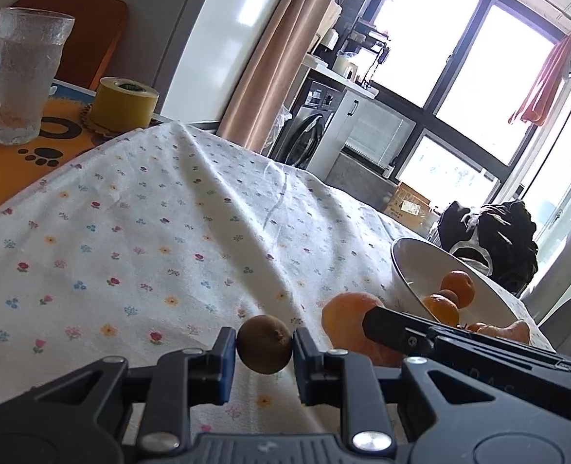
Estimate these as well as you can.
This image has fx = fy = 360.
Estimate how far from the lens the kiwi at (263,343) is.

13.3 cm

Which is the more faraway one, point (341,169) or point (15,377)?

point (341,169)

What is the depth value of point (306,361)?

10.5 cm

What's the distance from my viewpoint to point (340,44)?

260.5 cm

Range to point (34,73)?

24.2 cm

